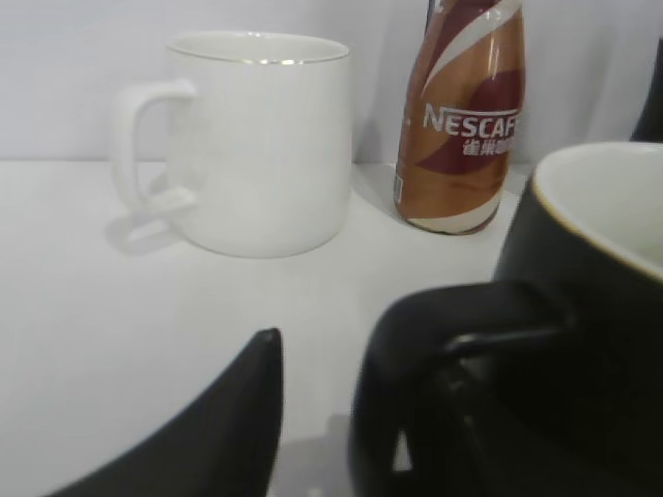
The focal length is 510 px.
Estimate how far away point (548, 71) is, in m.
0.350
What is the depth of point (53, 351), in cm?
17.0
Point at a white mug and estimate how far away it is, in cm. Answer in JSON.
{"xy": [259, 165], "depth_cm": 21.1}
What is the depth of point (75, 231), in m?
0.240
